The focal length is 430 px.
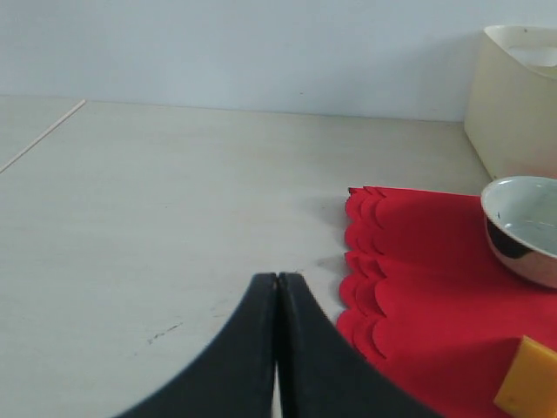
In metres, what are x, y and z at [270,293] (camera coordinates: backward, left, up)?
(-0.101, 0.002, -0.024)

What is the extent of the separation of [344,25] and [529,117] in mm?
271

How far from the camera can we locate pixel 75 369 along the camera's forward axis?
0.294 meters

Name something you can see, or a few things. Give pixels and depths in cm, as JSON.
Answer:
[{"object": "white speckled bowl", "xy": [526, 226], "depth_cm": 41.4}, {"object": "yellow cheese-like block", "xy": [526, 384], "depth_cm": 26.2}]

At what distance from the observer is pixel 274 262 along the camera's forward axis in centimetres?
38.8

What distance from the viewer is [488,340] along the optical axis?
315 millimetres

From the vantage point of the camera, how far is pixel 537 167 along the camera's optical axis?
0.452 m

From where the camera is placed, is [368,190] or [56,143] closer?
[368,190]

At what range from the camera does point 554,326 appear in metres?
0.325

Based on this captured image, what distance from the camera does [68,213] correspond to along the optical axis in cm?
44.1

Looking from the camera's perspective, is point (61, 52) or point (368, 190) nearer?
point (368, 190)

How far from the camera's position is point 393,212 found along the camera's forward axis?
442mm

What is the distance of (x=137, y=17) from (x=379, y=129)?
383mm

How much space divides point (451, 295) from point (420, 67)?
1.252 feet

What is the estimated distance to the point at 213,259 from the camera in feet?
1.276

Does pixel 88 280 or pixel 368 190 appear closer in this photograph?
pixel 88 280

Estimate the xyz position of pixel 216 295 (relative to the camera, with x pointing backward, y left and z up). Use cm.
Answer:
(-35.2, 5.0, -8.7)

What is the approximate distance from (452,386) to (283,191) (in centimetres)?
26.3
